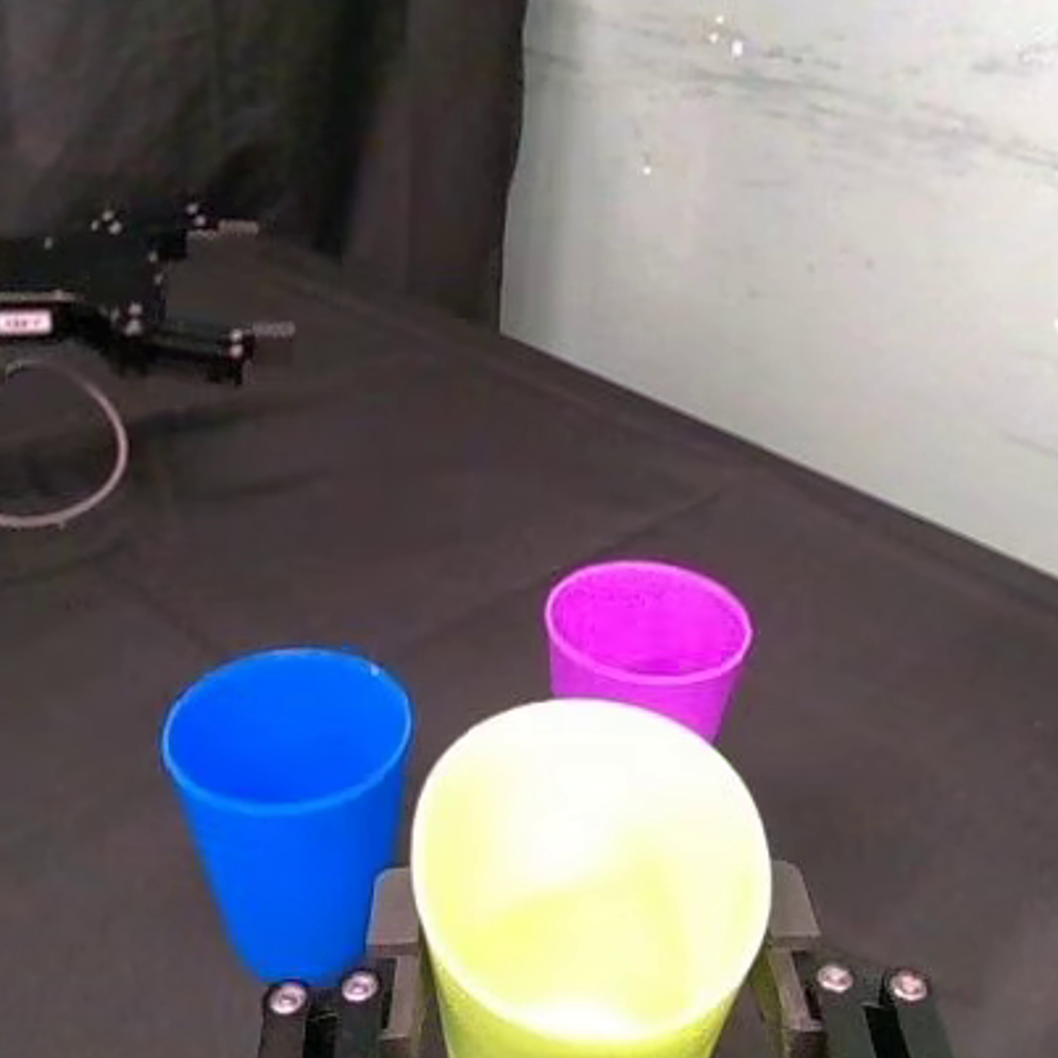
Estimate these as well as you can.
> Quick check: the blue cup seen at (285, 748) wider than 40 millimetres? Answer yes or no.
yes
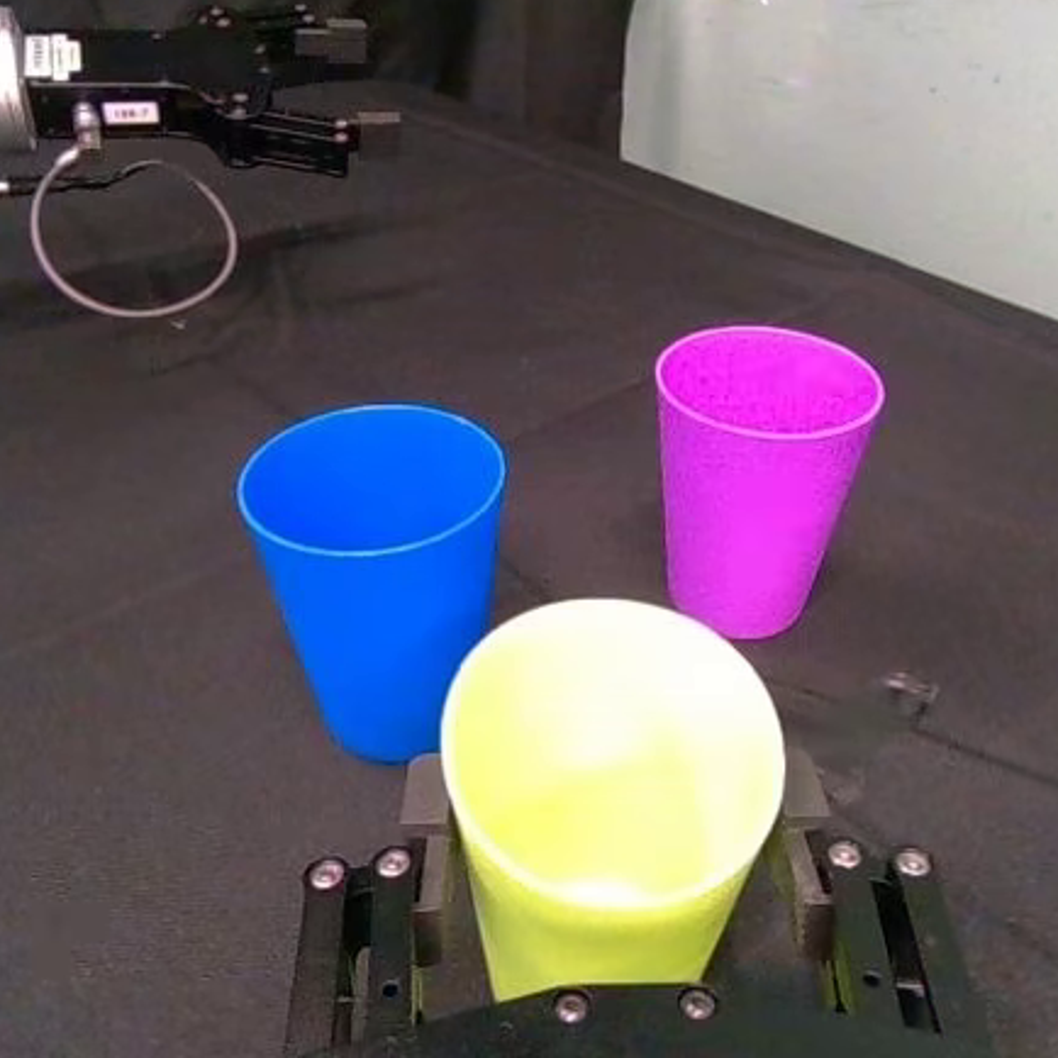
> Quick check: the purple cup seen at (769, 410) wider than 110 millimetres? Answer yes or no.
no
